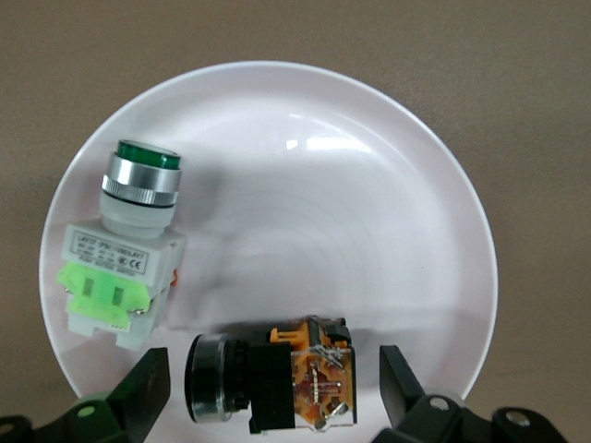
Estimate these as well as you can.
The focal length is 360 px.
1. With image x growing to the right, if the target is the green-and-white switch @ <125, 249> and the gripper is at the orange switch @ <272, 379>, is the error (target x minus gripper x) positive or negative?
negative
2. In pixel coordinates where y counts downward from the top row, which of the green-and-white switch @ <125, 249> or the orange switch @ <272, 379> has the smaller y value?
the green-and-white switch
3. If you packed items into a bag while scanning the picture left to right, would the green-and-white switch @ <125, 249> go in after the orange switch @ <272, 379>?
no
